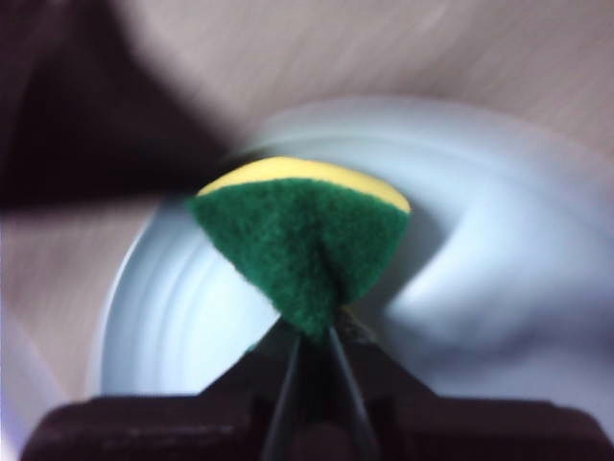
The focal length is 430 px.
Question: How far would I have to move to get from point (x=90, y=237) to point (x=80, y=329) in a straight line?
A) 7.4 centimetres B) 14.3 centimetres
Answer: A) 7.4 centimetres

Question: How far would I have to move to get from point (x=285, y=303) to point (x=125, y=443) in a straight line?
A) 3.6 centimetres B) 1.1 centimetres C) 6.6 centimetres D) 2.0 centimetres
Answer: C) 6.6 centimetres

Question: How far would I have to move to get from point (x=267, y=81) to point (x=218, y=242) in a straight line?
A) 12.8 centimetres B) 57.4 centimetres C) 121.4 centimetres D) 27.1 centimetres
Answer: D) 27.1 centimetres

Question: which one is more distant point (x=218, y=242) or point (x=267, y=81)
A) point (x=267, y=81) B) point (x=218, y=242)
Answer: A) point (x=267, y=81)

Question: Looking at this photo, what's the depth of point (x=360, y=341)?
A) 21.3 centimetres B) 10.3 centimetres
Answer: B) 10.3 centimetres

Question: Camera distance of point (x=285, y=303)?
A) 5.6 centimetres B) 11.7 centimetres
Answer: B) 11.7 centimetres

Question: How much distance separates the camera from point (x=80, y=329)?
A) 32.2 centimetres B) 55.9 centimetres
Answer: A) 32.2 centimetres

Question: Which is nearer in depth, point (x=125, y=443) or point (x=90, y=237)?
A) point (x=125, y=443) B) point (x=90, y=237)
Answer: A) point (x=125, y=443)

